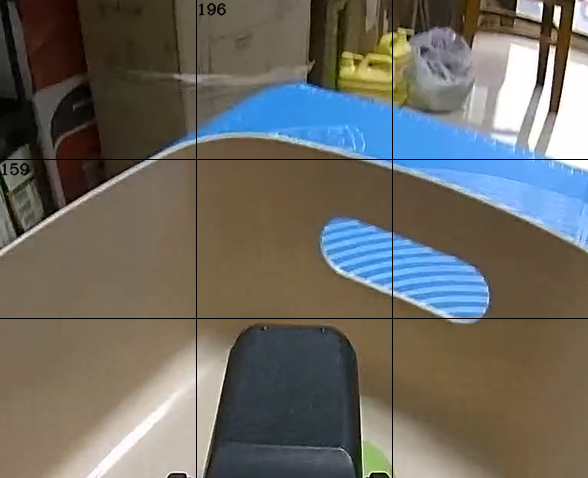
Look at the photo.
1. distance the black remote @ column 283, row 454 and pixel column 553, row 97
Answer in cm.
About 199.4 cm apart.
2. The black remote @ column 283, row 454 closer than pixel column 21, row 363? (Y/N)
Y
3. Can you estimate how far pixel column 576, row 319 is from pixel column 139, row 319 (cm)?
About 19.0 cm apart.
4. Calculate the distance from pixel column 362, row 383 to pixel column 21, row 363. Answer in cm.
Straight line: 16.3 cm.
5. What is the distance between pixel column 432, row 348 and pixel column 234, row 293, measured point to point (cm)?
Roughly 10.4 cm.
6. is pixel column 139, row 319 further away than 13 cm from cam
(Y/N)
Y
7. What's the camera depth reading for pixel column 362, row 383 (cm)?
That's 28.0 cm.
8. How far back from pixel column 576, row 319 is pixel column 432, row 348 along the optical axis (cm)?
5.4 cm, approximately.
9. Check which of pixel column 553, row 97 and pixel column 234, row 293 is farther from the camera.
It's pixel column 553, row 97.
